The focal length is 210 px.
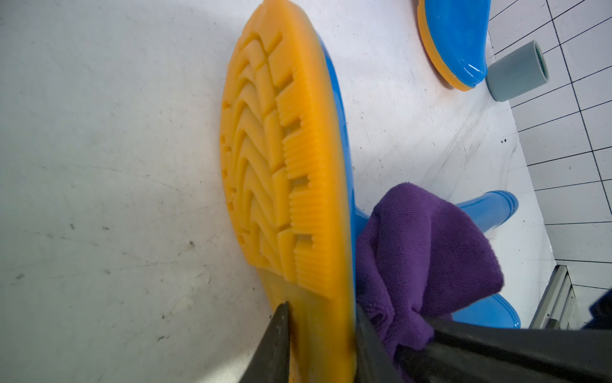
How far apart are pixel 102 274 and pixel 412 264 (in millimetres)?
136

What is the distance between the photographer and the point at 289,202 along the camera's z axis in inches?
2.77

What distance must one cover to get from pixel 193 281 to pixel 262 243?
1.78 inches

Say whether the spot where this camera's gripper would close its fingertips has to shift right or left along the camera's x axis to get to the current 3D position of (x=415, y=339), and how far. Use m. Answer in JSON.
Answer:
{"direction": "right", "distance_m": 0.041}

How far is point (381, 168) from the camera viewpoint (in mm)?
201

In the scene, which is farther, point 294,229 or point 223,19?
point 223,19

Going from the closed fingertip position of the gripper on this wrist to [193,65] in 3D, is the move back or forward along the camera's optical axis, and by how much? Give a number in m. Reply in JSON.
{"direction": "forward", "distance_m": 0.030}

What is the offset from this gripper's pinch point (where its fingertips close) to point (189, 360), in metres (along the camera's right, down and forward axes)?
(-0.059, 0.025, 0.007)

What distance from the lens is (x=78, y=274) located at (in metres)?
0.088

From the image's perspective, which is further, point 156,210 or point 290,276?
point 156,210

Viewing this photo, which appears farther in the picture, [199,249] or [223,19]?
[223,19]

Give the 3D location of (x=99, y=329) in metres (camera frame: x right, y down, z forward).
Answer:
(-0.088, 0.054, 0.089)

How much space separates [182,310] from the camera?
10.4cm

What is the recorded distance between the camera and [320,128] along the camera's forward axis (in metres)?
0.062

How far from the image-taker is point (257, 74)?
7.9 cm

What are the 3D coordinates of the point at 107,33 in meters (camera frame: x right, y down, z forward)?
(-0.101, -0.073, 0.105)

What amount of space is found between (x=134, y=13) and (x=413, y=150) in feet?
0.807

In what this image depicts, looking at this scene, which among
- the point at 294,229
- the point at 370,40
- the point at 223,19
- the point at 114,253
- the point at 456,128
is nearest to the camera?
the point at 294,229

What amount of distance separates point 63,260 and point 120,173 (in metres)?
0.038

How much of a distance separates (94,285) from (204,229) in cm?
4.6

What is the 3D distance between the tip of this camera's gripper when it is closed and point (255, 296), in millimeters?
44

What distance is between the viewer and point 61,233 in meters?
0.087

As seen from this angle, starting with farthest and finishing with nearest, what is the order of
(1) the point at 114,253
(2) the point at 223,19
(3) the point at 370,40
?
(3) the point at 370,40 → (2) the point at 223,19 → (1) the point at 114,253

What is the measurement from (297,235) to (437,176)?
0.243 m

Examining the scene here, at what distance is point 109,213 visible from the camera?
3.77 inches

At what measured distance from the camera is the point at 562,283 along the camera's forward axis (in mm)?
431

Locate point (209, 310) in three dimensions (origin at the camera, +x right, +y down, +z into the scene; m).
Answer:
(-0.053, 0.057, 0.111)
